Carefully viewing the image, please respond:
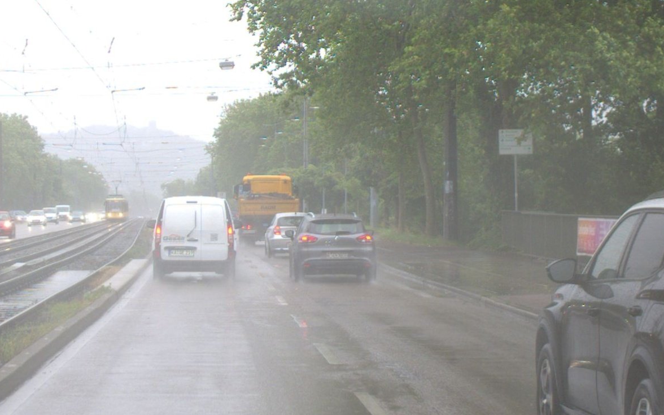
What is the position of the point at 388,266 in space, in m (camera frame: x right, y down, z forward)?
(1.14, 1.19, 39.53)

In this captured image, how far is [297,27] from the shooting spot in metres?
61.9

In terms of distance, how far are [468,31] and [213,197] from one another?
1515cm

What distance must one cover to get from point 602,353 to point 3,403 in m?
6.90

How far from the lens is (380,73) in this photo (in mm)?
71444

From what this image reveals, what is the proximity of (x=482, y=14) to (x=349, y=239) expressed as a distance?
14756 millimetres

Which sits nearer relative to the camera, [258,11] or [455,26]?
[455,26]

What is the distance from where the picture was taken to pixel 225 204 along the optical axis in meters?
39.7

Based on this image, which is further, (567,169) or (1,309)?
(567,169)

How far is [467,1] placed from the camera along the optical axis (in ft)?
175

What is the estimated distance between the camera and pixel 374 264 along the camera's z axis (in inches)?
1558

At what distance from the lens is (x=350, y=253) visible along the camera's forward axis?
39367 mm

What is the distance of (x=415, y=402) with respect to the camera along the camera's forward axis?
15201mm

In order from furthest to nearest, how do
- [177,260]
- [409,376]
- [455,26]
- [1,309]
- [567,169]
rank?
[567,169] → [455,26] → [177,260] → [1,309] → [409,376]

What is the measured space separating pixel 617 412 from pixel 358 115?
218 ft

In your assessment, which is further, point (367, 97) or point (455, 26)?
point (367, 97)

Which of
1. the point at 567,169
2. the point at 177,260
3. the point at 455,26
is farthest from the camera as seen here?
the point at 567,169

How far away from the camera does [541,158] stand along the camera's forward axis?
63.9m

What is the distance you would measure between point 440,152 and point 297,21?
1301cm

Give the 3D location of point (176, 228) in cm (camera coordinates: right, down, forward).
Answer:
(-319, 44, 3961)

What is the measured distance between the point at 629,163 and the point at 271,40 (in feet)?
43.7

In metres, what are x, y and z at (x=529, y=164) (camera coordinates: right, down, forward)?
(6.20, -1.36, 61.01)

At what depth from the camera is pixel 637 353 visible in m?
8.68
